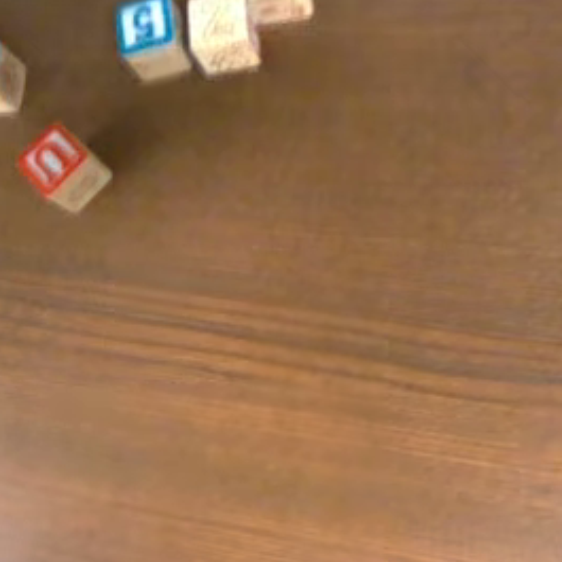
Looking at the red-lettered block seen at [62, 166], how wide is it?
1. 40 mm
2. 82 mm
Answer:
1.
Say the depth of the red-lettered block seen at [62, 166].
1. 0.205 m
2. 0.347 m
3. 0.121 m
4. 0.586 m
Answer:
2.
